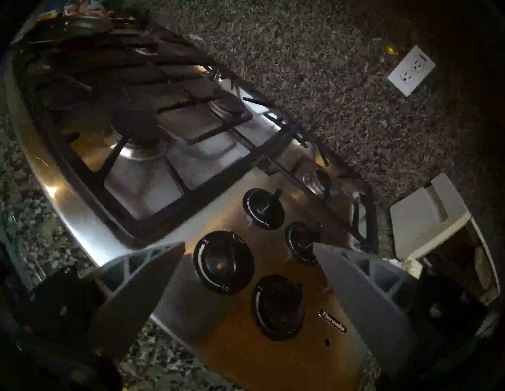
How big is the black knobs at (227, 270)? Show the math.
True span ≈ 6.8 cm
Edge pixels: (212, 232), (236, 293)
Span in pixels = √((236 - 212)² + (293 - 232)²) = 66 px
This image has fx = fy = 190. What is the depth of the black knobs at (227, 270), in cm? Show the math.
Distance = focal length × true span / span in pixels = 190 × 6.8 / 66 = 19.6 cm
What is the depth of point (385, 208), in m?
0.535
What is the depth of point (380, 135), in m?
0.471
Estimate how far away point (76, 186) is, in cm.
16.4
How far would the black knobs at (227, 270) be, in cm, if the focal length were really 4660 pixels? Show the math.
Distance = focal length × true span / span in pixels = 4660 × 6.8 / 66 = 480.1 cm
